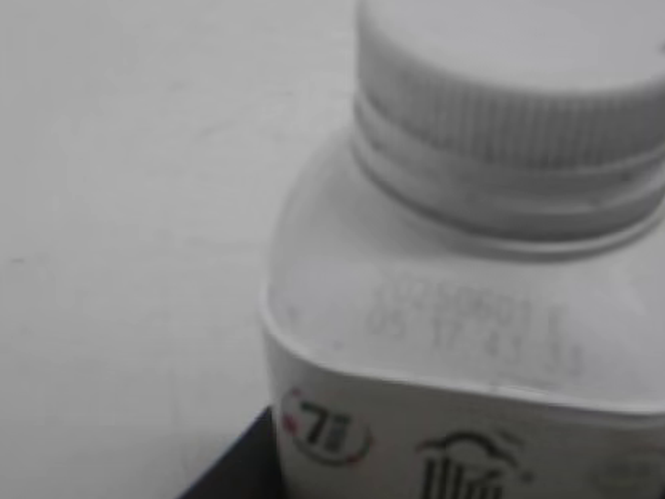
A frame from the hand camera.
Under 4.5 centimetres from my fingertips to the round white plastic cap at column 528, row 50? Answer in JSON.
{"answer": false}
